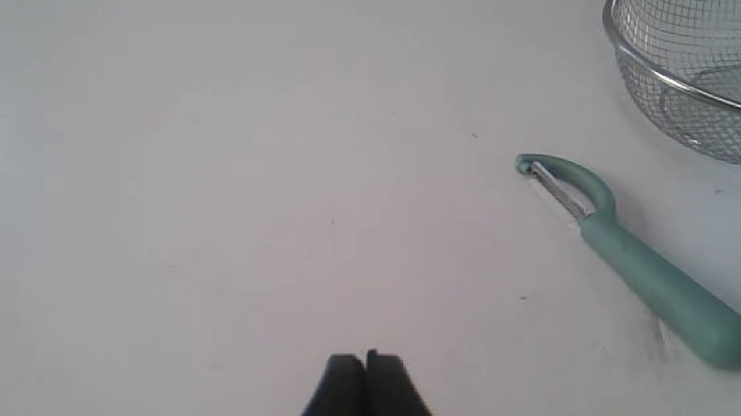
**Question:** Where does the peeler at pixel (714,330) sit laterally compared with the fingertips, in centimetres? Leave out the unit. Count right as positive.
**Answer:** +14.3

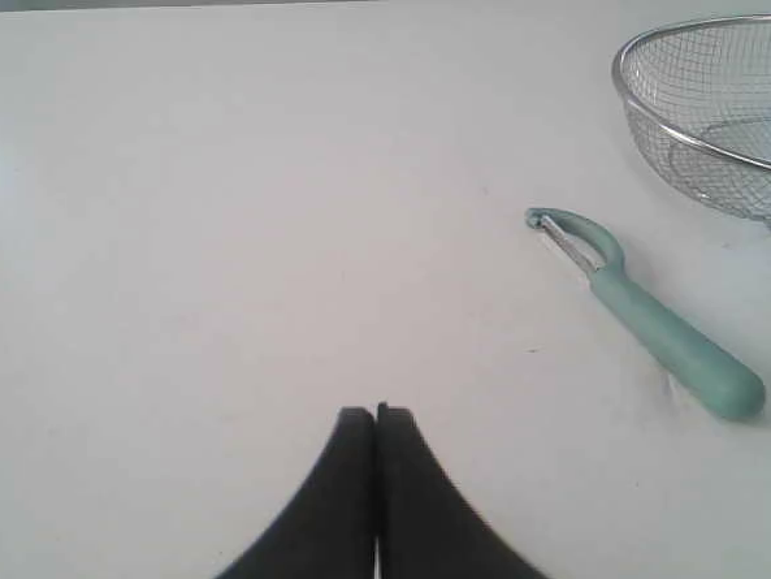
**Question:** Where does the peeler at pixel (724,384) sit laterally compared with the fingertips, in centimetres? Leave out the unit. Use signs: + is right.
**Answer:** +14.4

